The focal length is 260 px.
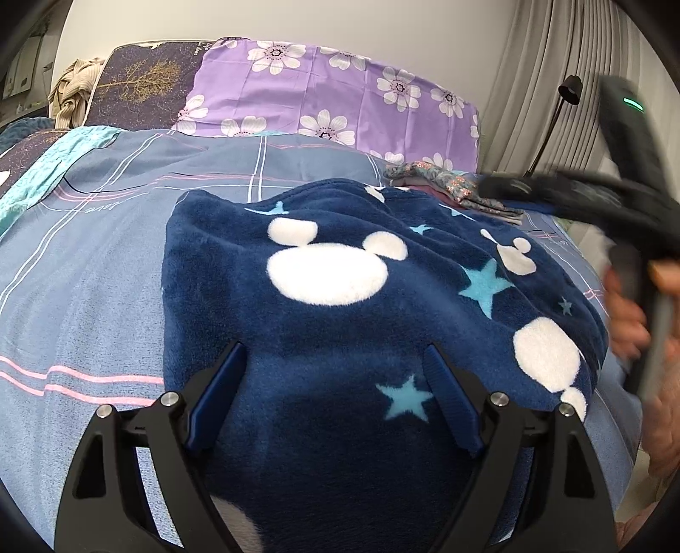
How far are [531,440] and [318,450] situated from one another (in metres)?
0.071

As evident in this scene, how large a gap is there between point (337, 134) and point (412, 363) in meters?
1.050

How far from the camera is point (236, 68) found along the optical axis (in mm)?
762

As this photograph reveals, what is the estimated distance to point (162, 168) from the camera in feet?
1.344

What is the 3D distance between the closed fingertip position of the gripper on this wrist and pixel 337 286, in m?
0.030

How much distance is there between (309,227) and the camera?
0.175 meters

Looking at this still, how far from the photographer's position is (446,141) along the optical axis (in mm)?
1134

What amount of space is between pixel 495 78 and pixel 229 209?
1991 millimetres

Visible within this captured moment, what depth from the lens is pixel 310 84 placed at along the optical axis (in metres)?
0.870

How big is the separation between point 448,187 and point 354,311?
0.396 m

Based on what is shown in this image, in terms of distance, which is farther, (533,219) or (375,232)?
(533,219)

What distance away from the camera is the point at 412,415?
0.296 feet

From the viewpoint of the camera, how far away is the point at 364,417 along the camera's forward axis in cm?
8.8

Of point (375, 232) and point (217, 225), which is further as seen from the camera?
point (375, 232)

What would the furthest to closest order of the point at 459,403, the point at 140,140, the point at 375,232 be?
the point at 140,140, the point at 375,232, the point at 459,403

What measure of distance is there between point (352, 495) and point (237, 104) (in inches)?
43.74

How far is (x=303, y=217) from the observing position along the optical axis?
186mm

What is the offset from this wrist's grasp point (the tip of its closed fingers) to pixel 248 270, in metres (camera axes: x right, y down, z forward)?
(-0.047, -0.038, 0.004)

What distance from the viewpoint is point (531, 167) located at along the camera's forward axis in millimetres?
1114

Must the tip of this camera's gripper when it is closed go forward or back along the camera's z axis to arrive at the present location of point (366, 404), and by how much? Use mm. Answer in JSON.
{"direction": "back", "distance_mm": 39}

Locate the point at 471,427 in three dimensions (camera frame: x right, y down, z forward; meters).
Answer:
(0.040, 0.044, 0.061)

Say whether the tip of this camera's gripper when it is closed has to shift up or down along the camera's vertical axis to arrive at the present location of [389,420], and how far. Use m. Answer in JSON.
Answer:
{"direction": "down", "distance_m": 0.020}

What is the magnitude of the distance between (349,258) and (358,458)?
109mm

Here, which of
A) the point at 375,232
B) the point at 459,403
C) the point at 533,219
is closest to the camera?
the point at 459,403

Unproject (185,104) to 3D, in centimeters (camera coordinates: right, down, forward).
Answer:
(-59.1, -67.3, 72.4)

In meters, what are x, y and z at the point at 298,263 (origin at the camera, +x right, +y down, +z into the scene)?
(-0.021, -0.007, 0.145)

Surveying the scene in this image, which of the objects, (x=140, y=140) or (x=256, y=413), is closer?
(x=256, y=413)
